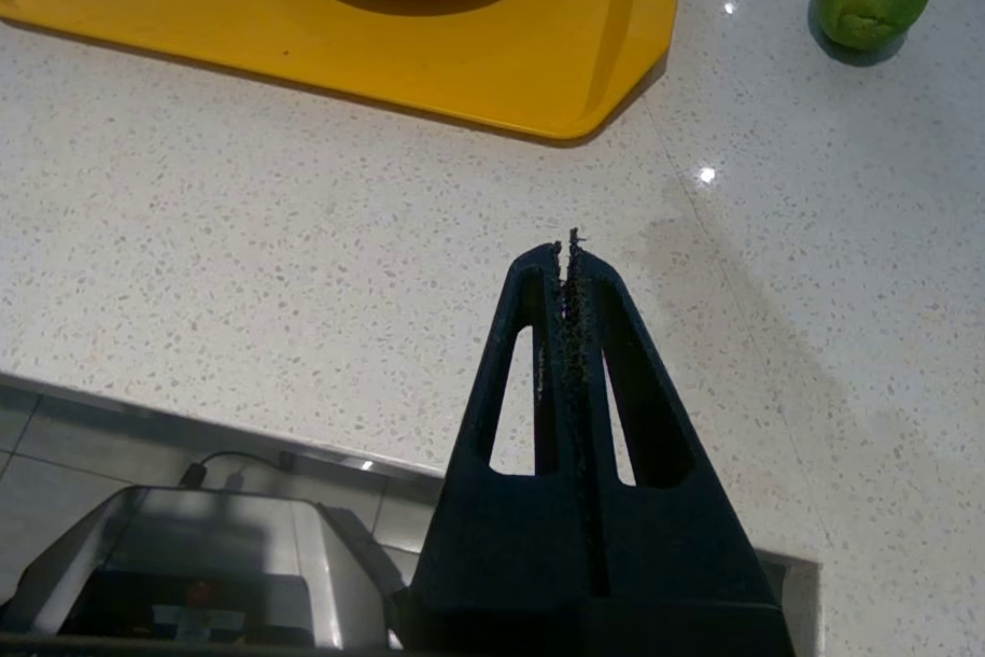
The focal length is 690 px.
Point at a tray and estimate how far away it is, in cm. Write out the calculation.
Position in the image: (521, 57)
Edge pixels: (44, 27), (671, 27)
Size in pixels = 671 − 44 = 627 px
Actual size ≈ 36.0 cm
Depth = focal length × actual size / size in pixels = 690 × 36.0 / 627 = 39.6 cm
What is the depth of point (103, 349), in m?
0.334
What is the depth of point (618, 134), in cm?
39.3
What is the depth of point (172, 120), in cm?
38.7
